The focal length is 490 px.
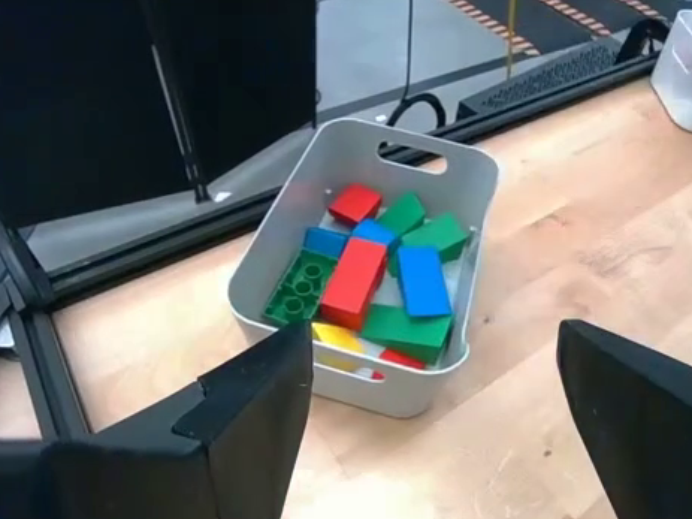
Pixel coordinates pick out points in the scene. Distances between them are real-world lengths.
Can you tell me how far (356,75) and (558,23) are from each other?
1.313m

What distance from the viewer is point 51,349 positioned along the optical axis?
1.058ft

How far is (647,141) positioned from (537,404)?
366 millimetres

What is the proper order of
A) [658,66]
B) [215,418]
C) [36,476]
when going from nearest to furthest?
1. [36,476]
2. [215,418]
3. [658,66]

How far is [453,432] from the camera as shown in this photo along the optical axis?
1.006 ft

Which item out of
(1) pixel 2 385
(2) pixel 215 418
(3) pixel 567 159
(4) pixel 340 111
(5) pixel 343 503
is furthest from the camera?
(4) pixel 340 111

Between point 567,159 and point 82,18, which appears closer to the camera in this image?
point 567,159

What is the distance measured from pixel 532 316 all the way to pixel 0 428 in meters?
0.360

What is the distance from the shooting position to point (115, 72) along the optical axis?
4.222 ft

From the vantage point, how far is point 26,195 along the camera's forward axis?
147.6 cm

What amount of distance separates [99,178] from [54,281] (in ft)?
4.183

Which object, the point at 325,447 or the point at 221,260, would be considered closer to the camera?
the point at 325,447

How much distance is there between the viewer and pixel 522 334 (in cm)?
35.3

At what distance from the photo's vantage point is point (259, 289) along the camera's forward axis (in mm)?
323

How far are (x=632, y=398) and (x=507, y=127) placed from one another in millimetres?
483

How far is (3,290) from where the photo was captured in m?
0.337

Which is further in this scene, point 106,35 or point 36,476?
point 106,35

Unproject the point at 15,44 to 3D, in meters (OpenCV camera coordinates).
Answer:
(-0.760, -0.498, 1.189)

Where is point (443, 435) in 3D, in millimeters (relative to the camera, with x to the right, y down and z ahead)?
(63, 113, 305)

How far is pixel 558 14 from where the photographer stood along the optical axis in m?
2.674

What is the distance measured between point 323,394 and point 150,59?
1.235 metres

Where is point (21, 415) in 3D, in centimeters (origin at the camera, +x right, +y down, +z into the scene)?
(-19.7, 9.5, 31.0)

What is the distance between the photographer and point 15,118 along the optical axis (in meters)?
1.312
